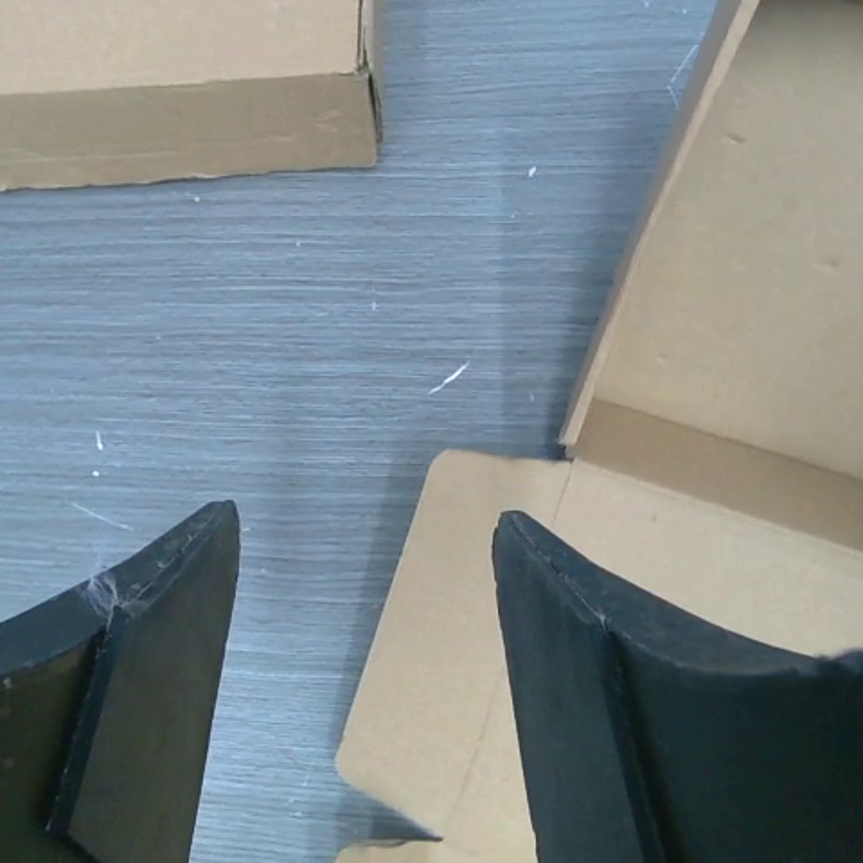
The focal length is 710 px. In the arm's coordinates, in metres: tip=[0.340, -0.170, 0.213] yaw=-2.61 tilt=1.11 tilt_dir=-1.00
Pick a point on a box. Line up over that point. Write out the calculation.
Box: pixel (6, 94)
Where the gripper would land: (397, 563)
Error right in the picture ≈ -0.192 m
Error up in the picture ≈ 0.226 m
Picture right, in the arm's axes = (cos(yaw), sin(yaw)) = (cos(-2.61), sin(-2.61)) = (-0.862, -0.507)
Picture up, in the arm's axes = (-sin(yaw), cos(yaw)) = (0.507, -0.862)
Move = error right × picture right + error up × picture up = -0.192 × (-0.862, -0.507) + 0.226 × (0.507, -0.862) = (0.280, -0.097) m
Goal = tip + move = (0.340, -0.170) + (0.280, -0.097) = (0.620, -0.267) m
Distance to move = √(0.280² + (-0.097)²) = 0.296 m
Lined up to begin with (within 0.02 m)? 0.296 ≥ 0.02, so no
